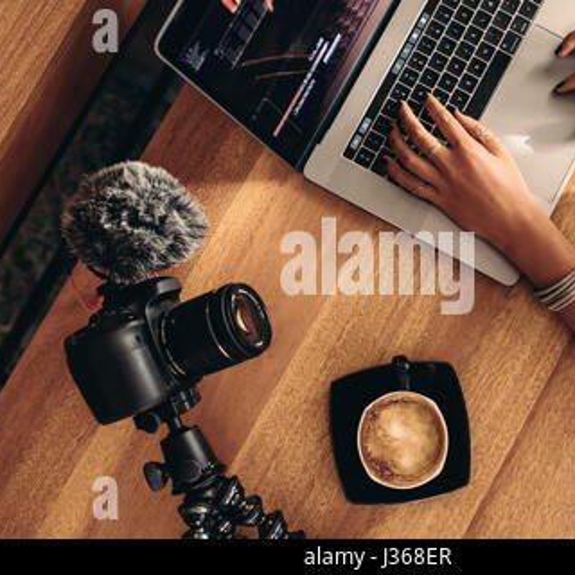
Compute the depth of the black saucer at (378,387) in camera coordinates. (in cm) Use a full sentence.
The camera sees the black saucer at (378,387) at a depth of 54.0 cm.
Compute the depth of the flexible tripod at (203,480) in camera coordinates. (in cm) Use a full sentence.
The camera sees the flexible tripod at (203,480) at a depth of 48.6 cm.
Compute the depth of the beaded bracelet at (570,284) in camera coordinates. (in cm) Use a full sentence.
The camera sees the beaded bracelet at (570,284) at a depth of 52.9 cm.
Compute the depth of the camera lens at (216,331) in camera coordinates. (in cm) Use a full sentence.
The camera sees the camera lens at (216,331) at a depth of 45.2 cm.
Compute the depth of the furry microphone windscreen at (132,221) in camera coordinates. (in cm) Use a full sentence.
The camera sees the furry microphone windscreen at (132,221) at a depth of 44.3 cm.
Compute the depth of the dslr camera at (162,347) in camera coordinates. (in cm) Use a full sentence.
The camera sees the dslr camera at (162,347) at a depth of 46.8 cm.
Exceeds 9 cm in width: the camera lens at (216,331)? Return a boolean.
False
